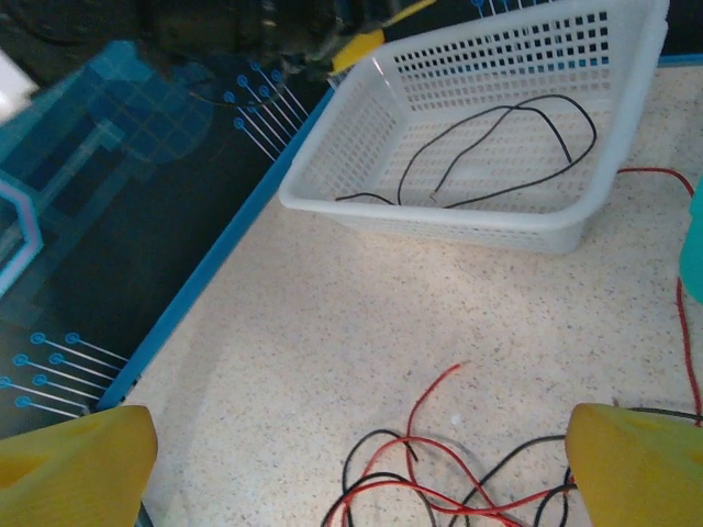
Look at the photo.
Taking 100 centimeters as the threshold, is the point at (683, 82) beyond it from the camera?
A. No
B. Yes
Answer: A
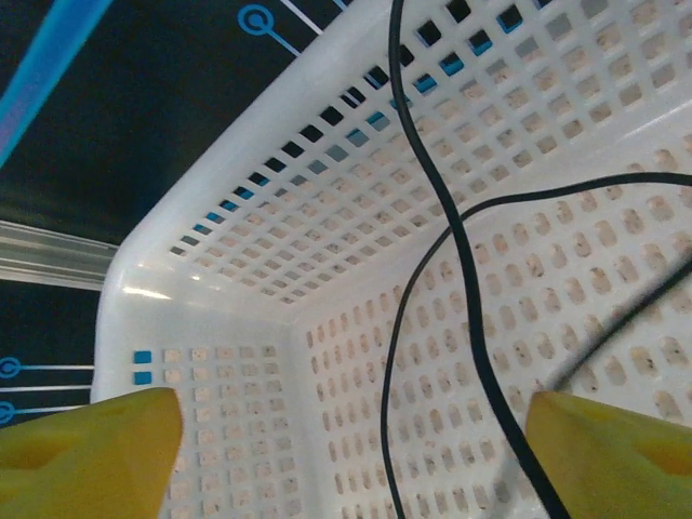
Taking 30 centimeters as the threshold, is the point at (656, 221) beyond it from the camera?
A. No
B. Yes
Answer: A
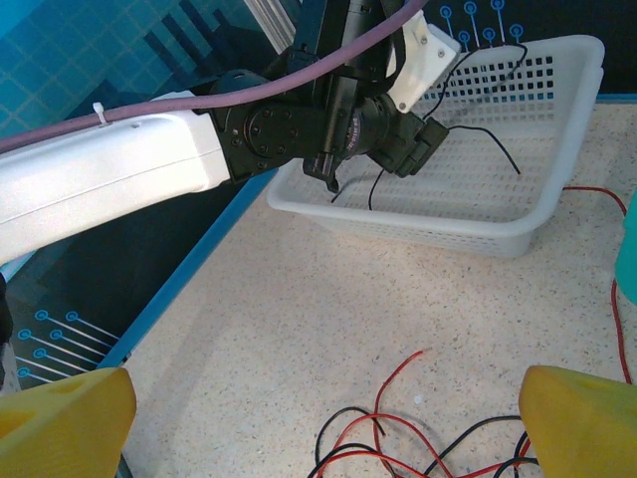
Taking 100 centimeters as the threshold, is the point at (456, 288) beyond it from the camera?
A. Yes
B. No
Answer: B
